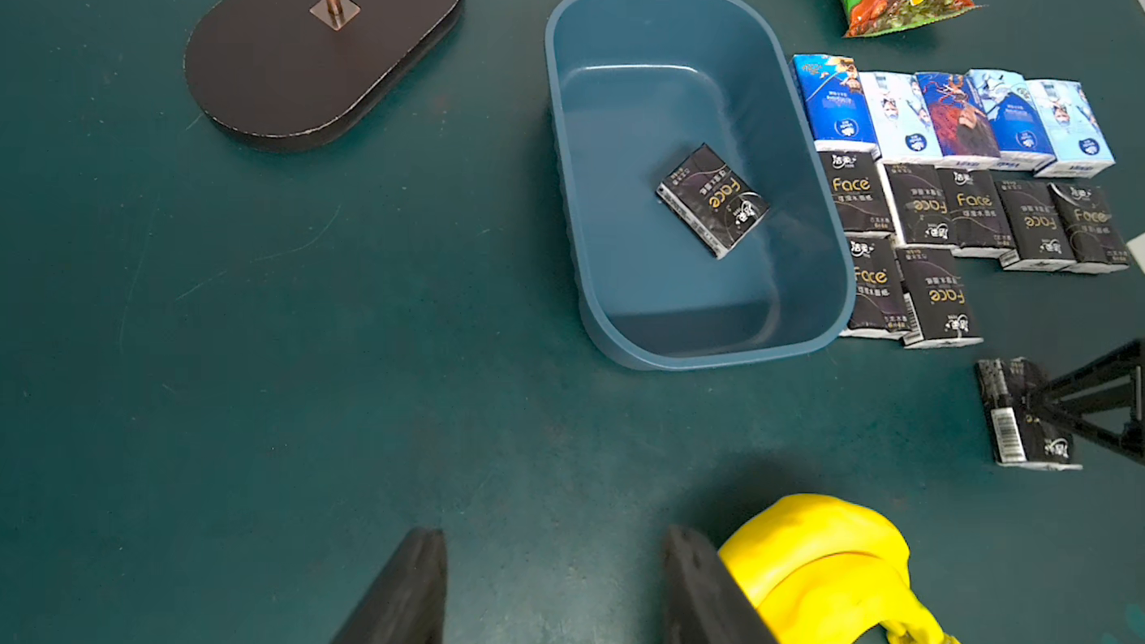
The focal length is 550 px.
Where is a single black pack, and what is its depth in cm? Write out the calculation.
Location: (712, 199)
Edge pixels: (677, 166), (745, 234)
Size in pixels = √((745 − 677)² + (234 − 166)²) = 96 px
True size ≈ 6.2 cm
Distance = focal length × true size ÷ size in pixels = 550 × 6.2 ÷ 96 = 35.5 cm
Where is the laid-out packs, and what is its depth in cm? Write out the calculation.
Location: (965, 205)
Edge pixels: (967, 171), (987, 256)
Size in pixels = √((987 − 967)² + (256 − 171)²) = 87 px
True size ≈ 6.2 cm
Distance = focal length × true size ÷ size in pixels = 550 × 6.2 ÷ 87 = 39.2 cm
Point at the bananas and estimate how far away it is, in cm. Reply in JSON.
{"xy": [823, 565], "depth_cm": 26.3}
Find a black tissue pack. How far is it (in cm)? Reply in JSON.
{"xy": [1026, 416], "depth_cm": 34.5}
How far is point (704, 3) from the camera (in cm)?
37.9
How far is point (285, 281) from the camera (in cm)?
32.4
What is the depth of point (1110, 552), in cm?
34.2
